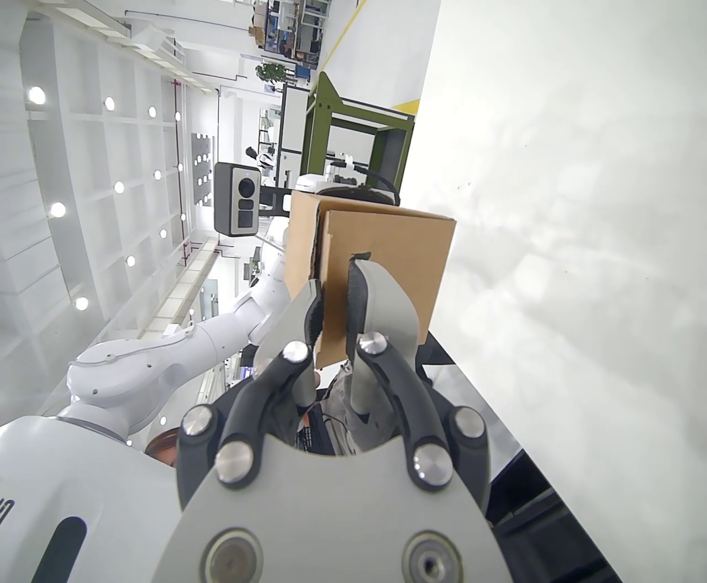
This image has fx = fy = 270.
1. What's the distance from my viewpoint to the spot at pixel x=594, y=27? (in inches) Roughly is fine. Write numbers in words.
eight inches
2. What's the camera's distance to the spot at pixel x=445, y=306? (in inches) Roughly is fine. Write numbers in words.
seventeen inches
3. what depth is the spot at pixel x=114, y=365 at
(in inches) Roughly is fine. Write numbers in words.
fourteen inches
